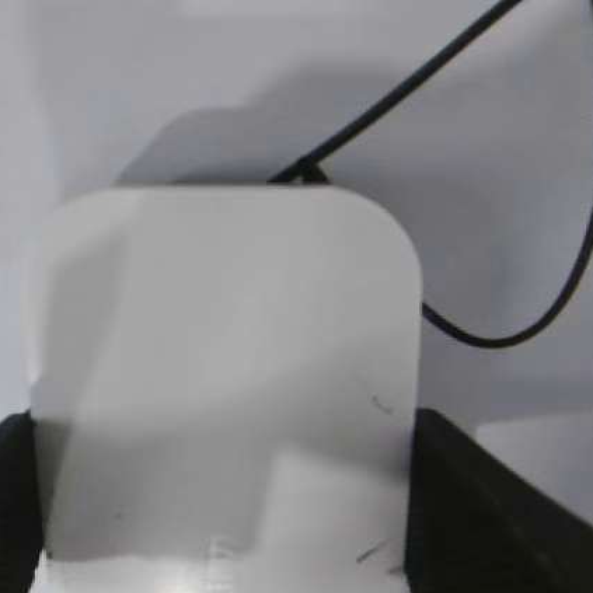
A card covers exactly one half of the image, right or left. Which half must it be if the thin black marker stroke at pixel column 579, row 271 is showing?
left
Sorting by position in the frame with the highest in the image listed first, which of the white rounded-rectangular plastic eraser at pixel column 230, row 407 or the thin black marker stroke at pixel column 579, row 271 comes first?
the thin black marker stroke
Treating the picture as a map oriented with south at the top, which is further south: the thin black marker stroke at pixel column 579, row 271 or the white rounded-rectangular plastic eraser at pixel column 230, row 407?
the thin black marker stroke
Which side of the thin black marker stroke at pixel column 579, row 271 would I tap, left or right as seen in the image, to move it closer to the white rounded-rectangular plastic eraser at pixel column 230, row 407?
right
